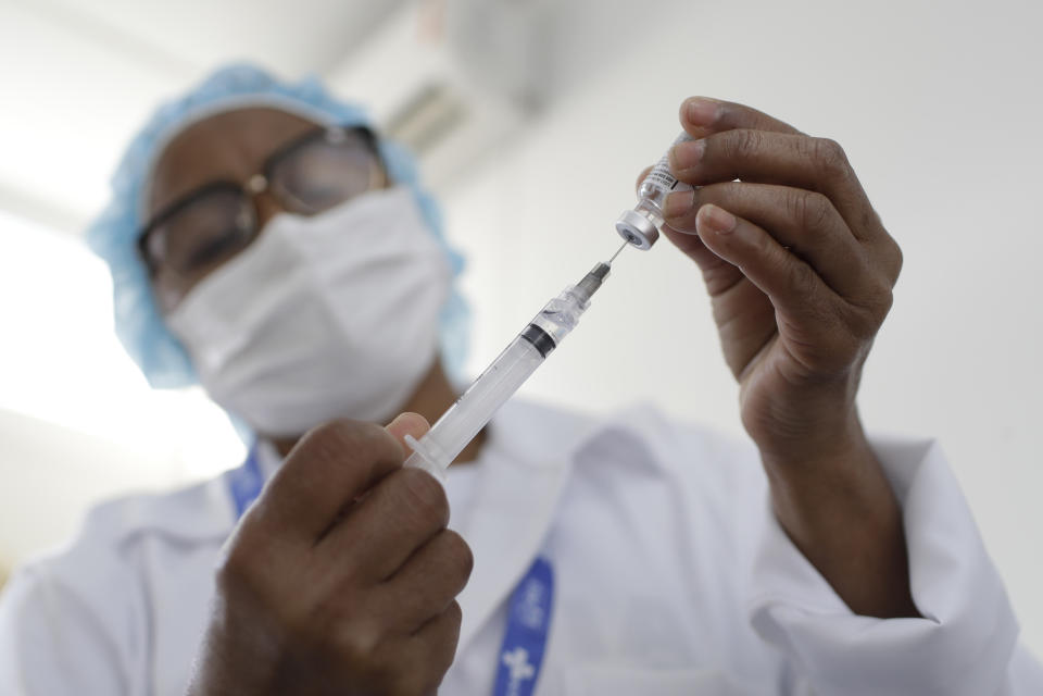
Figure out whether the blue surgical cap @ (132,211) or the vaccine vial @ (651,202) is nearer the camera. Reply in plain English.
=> The vaccine vial is closer to the camera.
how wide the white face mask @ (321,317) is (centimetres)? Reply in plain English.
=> About 14.3 cm.
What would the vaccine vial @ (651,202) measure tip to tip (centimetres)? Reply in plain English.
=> 4.2 cm or so.
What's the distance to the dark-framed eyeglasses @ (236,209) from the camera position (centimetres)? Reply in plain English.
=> Roughly 63.0 cm.
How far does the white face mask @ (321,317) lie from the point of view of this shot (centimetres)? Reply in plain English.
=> Around 58.5 cm.
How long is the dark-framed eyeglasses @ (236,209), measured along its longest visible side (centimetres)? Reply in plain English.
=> About 14.4 cm, I think.
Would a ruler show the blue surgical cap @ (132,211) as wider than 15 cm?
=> yes
